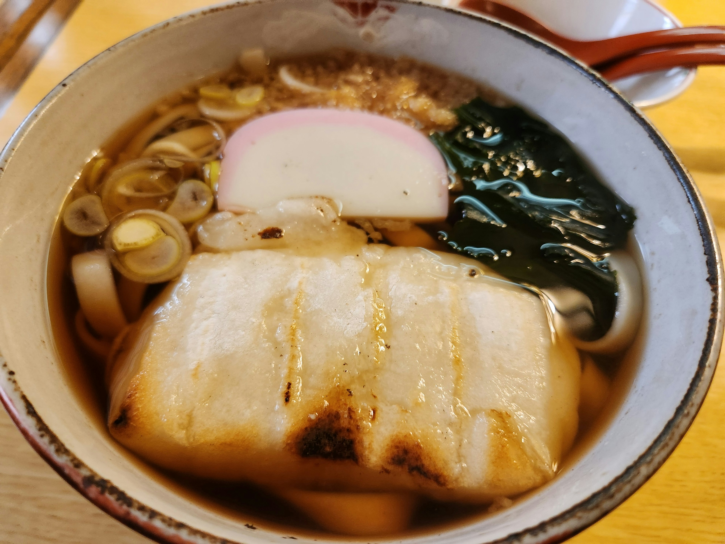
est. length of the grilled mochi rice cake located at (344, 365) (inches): 4
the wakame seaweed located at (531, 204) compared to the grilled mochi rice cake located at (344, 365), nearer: grilled mochi rice cake
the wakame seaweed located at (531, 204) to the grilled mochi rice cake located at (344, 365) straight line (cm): 7
